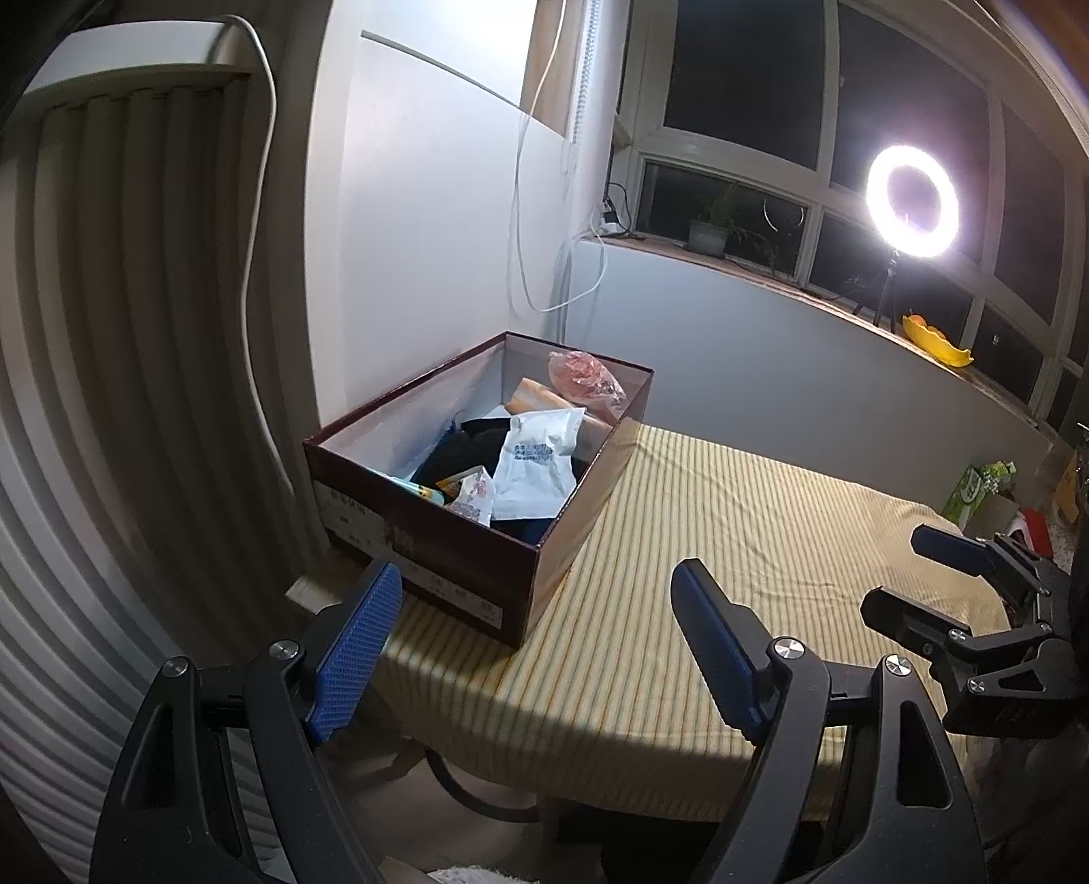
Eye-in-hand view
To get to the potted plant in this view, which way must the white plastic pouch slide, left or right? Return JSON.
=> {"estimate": "right"}
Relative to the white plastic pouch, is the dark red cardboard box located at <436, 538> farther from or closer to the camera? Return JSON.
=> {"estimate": "closer"}
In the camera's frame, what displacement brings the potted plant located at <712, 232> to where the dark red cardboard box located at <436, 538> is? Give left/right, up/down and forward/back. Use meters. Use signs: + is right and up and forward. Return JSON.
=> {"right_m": -0.640, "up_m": -0.779, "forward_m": -0.924}
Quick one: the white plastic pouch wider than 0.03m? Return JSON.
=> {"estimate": true}
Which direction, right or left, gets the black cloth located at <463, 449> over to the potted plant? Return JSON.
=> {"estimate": "right"}
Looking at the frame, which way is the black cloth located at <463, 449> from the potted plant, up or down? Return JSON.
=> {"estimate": "down"}
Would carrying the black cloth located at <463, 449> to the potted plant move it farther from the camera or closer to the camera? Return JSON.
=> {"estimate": "farther"}
